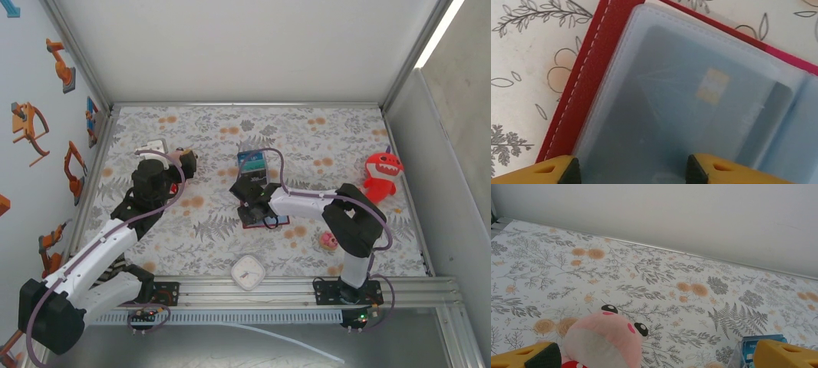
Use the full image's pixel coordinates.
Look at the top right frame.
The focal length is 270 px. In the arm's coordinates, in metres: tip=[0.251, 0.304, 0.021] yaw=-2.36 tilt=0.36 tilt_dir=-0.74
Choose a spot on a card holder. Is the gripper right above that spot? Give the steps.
Card holder: at (582, 90)
Spot straight below the gripper: (633, 168)
Error right in the image ≈ -0.018 m
Error up in the image ≈ 0.026 m
Image right, in the arm's axes = (cos(yaw), sin(yaw)) = (cos(-2.36), sin(-2.36)) = (-0.710, -0.704)
Image up, in the arm's axes = (-sin(yaw), cos(yaw)) = (0.704, -0.710)
Move = error right × image right + error up × image up = -0.018 × (-0.710, -0.704) + 0.026 × (0.704, -0.710) = (0.031, -0.006) m
New position = tip + move = (0.251, 0.304) + (0.031, -0.006) = (0.282, 0.298) m
Distance to move = √(0.031² + (-0.006)²) = 0.032 m
Lined up (within 0.02 m)? 0.032 ≥ 0.02, so no
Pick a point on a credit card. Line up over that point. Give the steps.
Credit card: at (700, 104)
Spot straight below the gripper: (633, 168)
Error right in the image ≈ 0.023 m
Error up in the image ≈ 0.021 m
Image right, in the arm's axes = (cos(yaw), sin(yaw)) = (cos(-2.36), sin(-2.36)) = (-0.710, -0.704)
Image up, in the arm's axes = (-sin(yaw), cos(yaw)) = (0.704, -0.710)
Move = error right × image right + error up × image up = 0.023 × (-0.710, -0.704) + 0.021 × (0.704, -0.710) = (-0.002, -0.031) m
New position = tip + move = (0.251, 0.304) + (-0.002, -0.031) = (0.249, 0.273) m
Distance to move = √((-0.002)² + (-0.031)²) = 0.031 m
Lined up before moving (within 0.02 m)? 0.031 ≥ 0.02, so no
